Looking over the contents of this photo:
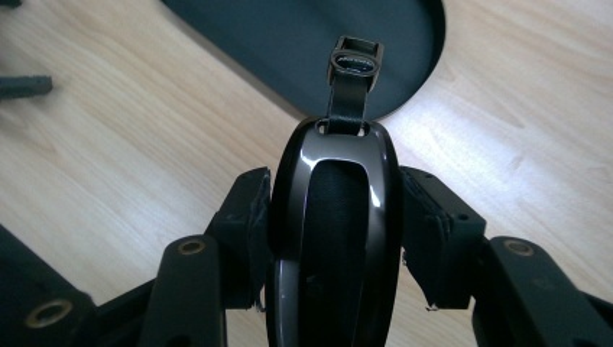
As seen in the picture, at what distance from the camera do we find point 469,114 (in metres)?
0.28

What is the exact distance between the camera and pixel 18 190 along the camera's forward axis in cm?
33.2

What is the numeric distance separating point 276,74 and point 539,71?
0.23 meters

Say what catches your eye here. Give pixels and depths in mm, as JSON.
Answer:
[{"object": "glossy black key fob", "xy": [333, 239], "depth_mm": 91}]

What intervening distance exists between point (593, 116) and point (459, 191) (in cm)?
12.7

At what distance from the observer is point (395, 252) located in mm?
92

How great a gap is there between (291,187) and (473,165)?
0.790ft

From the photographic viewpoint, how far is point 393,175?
0.09m

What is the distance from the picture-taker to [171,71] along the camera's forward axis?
31.0 cm

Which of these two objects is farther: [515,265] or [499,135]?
[499,135]

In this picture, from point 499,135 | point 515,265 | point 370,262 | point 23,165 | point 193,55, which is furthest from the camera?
point 23,165

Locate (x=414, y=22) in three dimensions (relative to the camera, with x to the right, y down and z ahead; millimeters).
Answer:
(97, -135, 280)

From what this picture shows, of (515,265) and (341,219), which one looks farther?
(341,219)

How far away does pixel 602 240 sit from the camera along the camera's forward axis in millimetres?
266

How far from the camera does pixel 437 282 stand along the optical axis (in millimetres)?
75

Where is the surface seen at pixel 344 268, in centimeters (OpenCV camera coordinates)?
(1.1, 2.8, 9.1)

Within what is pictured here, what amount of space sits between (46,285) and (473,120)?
0.45 m

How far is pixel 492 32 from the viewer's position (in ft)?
0.90
